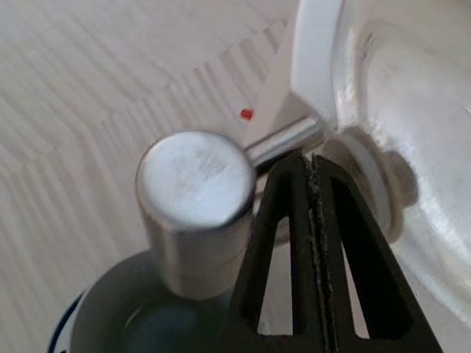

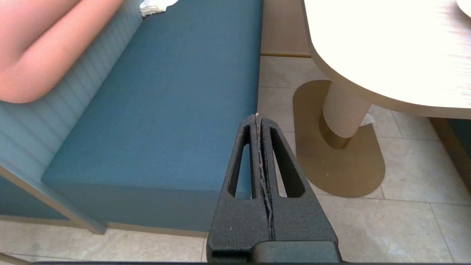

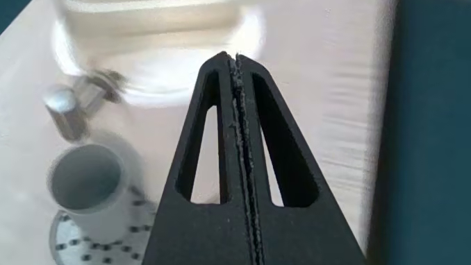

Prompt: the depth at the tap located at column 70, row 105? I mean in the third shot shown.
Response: 39.7 cm

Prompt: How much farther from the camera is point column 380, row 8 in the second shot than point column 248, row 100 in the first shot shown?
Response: 7.6 cm

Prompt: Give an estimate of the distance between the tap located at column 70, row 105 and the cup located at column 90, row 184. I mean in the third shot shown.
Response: 9.7 cm

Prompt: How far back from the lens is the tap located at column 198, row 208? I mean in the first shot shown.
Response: 10.2 cm

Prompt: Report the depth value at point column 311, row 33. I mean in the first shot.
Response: 15.4 cm

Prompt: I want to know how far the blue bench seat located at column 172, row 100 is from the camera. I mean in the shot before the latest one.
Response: 69.7 cm

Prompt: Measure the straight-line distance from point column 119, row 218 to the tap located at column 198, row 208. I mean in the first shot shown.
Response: 28.0 cm

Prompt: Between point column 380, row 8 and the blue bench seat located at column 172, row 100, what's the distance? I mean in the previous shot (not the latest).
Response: 53.2 cm

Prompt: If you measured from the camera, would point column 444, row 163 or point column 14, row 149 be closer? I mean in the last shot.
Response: point column 14, row 149

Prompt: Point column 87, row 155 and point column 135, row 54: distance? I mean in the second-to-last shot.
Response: 41.0 cm

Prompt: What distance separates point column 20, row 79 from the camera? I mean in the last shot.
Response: 72.0 cm

